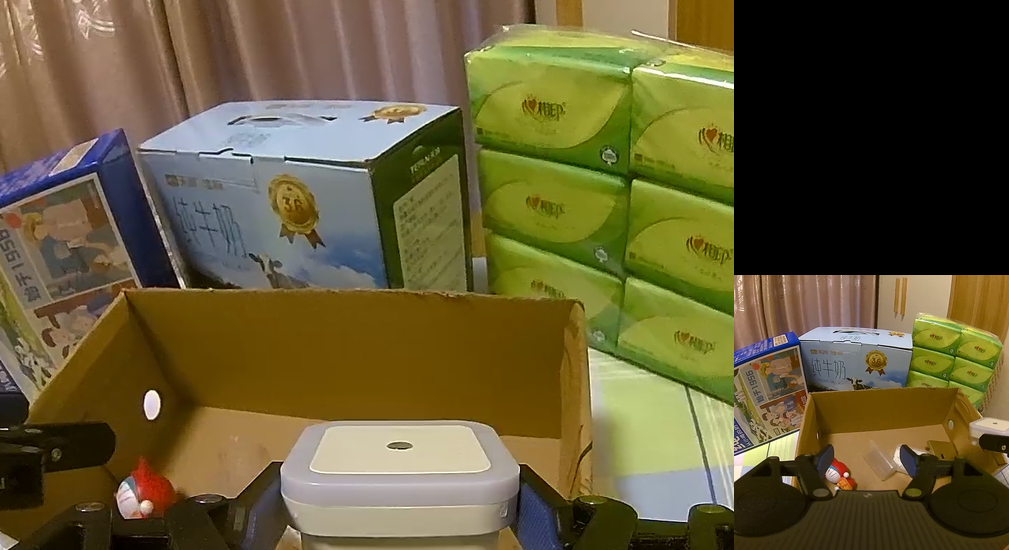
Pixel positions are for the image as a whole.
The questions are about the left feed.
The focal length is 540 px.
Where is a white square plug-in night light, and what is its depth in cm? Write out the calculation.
Pixel: (401, 482)
Opposite edges: (282, 497), (516, 495)
Apparent span = sqrt((516 - 282)^2 + (497 - 495)^2) = 234 px
True span: about 5.1 cm
Distance = focal length * true span / apparent span = 540 * 5.1 / 234 = 11.8 cm
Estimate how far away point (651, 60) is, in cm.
27.8
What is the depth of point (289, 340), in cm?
36.4
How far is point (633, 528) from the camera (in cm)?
8.2
